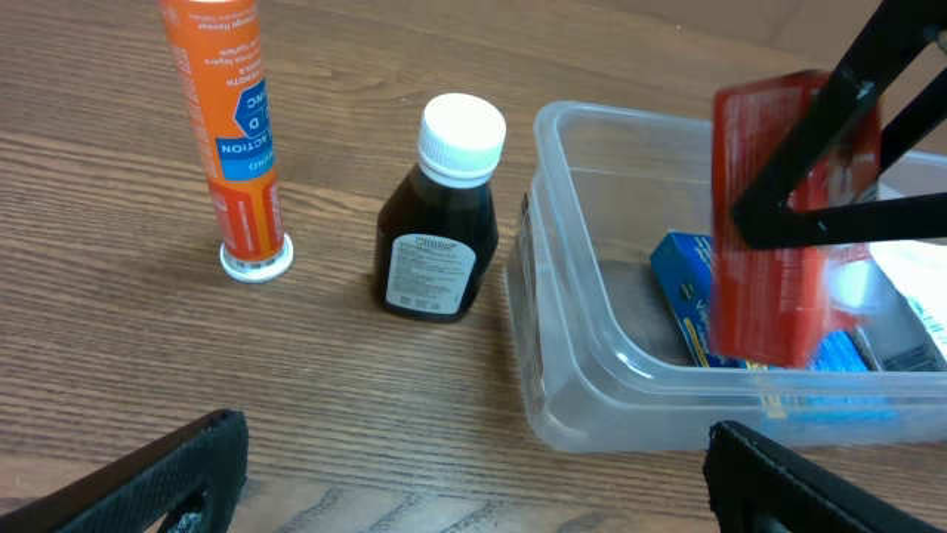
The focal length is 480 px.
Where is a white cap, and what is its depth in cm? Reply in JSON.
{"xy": [462, 135], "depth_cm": 15.9}
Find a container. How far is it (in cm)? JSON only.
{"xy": [616, 394], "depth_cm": 14.4}
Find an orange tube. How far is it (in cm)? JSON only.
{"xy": [212, 28], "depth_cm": 14.0}
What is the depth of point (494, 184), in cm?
31.6
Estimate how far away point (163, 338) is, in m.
0.208
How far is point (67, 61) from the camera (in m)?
0.298
